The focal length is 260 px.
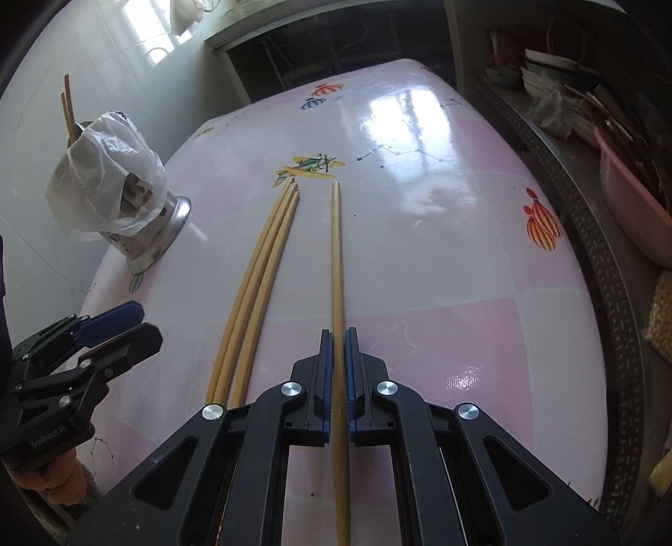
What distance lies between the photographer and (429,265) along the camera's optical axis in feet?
0.451

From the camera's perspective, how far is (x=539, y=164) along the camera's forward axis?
14.61 inches

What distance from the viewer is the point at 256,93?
1.059m

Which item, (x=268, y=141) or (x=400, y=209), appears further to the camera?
(x=268, y=141)

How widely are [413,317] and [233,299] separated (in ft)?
0.380

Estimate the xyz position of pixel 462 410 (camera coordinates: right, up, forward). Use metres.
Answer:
(0.035, -0.039, 0.063)

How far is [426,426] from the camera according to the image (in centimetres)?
5.9

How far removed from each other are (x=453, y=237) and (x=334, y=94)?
0.344 metres

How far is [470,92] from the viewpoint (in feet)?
2.128

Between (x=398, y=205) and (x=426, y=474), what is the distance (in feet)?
0.511

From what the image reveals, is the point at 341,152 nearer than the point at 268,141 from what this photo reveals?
Yes

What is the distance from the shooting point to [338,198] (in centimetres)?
18.6

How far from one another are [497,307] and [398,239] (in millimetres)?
71

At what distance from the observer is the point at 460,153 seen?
0.182m

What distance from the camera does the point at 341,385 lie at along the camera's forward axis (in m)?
0.115

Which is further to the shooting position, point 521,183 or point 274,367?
point 521,183

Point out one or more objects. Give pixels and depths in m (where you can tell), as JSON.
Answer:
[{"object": "pink table", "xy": [440, 235], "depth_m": 0.145}, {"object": "tiled wall", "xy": [37, 126]}]

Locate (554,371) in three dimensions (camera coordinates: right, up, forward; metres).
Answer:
(0.100, -0.045, 0.086)
